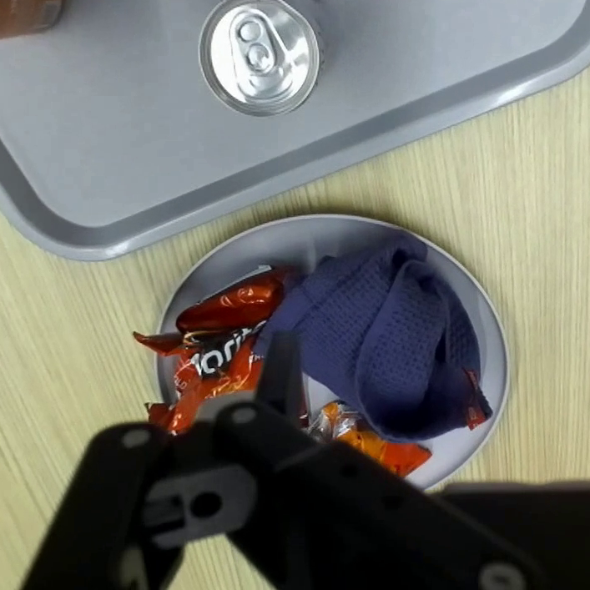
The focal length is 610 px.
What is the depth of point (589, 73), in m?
0.37
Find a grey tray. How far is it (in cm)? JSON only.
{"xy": [113, 157], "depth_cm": 40.1}
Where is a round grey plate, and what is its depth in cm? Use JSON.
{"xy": [298, 240], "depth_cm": 42.1}
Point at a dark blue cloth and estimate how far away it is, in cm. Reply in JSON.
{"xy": [375, 315], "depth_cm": 37.3}
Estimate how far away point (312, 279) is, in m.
0.38
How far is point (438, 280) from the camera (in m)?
0.40
